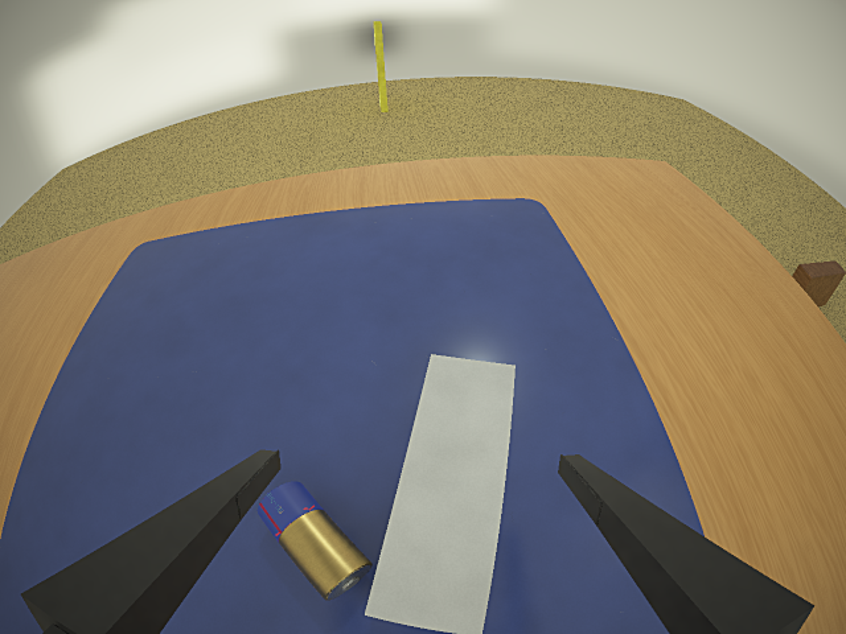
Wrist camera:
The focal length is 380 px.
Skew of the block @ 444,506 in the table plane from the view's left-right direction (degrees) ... 78
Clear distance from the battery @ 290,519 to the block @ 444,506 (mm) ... 4
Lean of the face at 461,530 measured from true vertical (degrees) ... 90
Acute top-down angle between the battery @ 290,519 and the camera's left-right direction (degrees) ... 45
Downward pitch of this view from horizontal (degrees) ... 46
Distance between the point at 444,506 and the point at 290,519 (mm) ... 64
